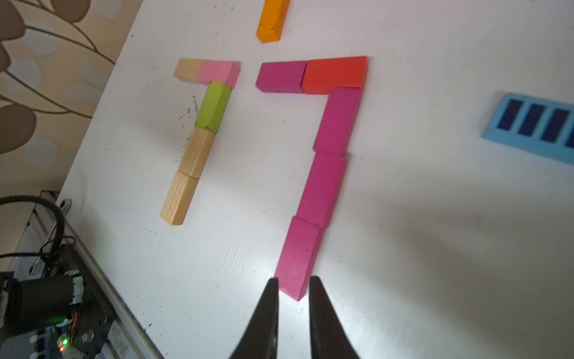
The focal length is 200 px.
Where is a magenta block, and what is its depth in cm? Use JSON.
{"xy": [299, 255], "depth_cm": 17.7}
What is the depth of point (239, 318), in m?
0.20
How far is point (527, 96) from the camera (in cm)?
14.7
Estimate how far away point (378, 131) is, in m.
0.18
